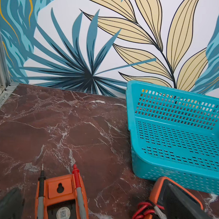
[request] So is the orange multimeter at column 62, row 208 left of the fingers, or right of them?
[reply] The answer is left.
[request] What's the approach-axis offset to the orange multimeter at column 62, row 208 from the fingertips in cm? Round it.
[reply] Roughly 8 cm.
